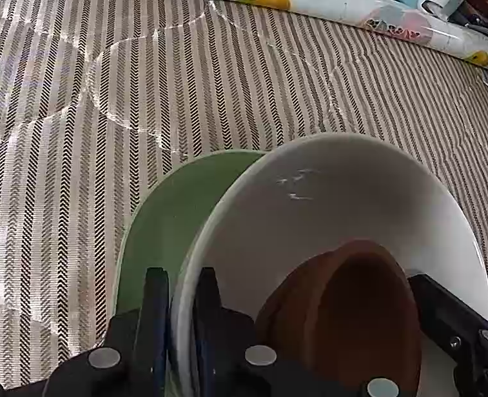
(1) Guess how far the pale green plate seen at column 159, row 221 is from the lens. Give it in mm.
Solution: Its depth is about 149 millimeters.
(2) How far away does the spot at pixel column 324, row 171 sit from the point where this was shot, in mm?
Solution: Around 129 millimeters.
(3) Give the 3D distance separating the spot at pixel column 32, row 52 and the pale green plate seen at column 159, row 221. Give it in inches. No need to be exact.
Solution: They're about 5 inches apart.
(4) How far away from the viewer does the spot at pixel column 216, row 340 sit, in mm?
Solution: That's 82 millimeters.
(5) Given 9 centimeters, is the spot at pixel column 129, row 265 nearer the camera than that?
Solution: No
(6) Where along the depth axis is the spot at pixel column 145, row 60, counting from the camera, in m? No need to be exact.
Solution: Depth: 0.21 meters.
